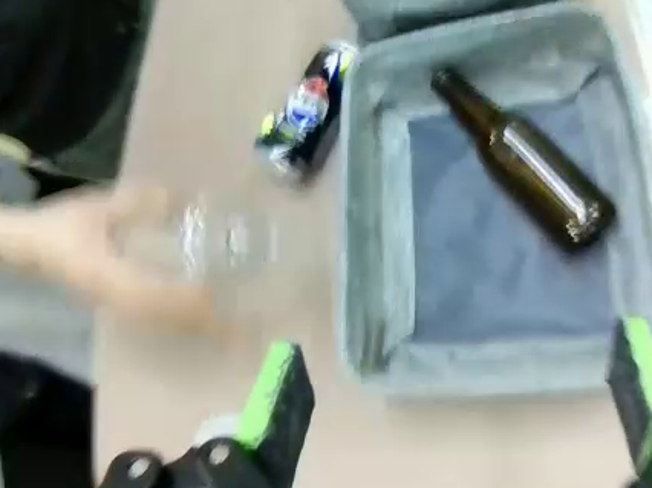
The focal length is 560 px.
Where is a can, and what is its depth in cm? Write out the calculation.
Location: (296, 135)
Endpoints: (279, 173), (335, 42)
Size in the image = √((335 - 279)² + (173 - 42)²) = 142 px
Actual size ≈ 13.5 cm
Depth = focal length × actual size / size in the image = 560 × 13.5 / 142 = 53.2 cm
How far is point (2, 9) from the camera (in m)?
0.546
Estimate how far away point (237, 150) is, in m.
0.560
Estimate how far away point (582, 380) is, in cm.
31.8
